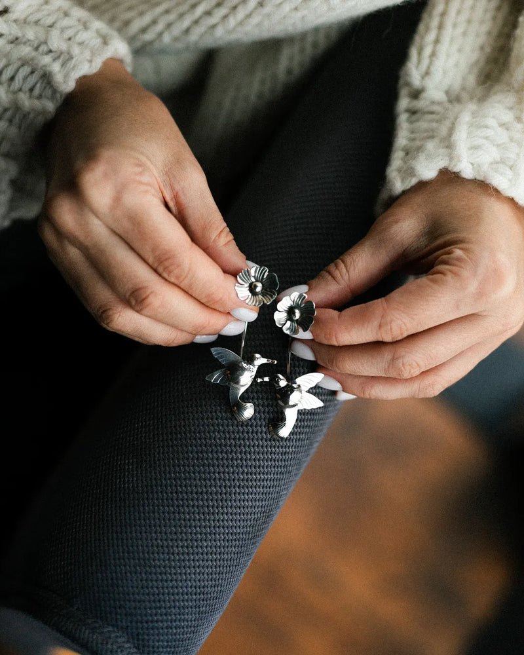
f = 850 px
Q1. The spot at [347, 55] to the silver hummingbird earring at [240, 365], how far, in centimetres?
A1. That's roughly 16.6 cm.

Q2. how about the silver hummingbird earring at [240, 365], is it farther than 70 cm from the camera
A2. no

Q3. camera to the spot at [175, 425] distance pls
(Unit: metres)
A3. I'd say 0.327 m.

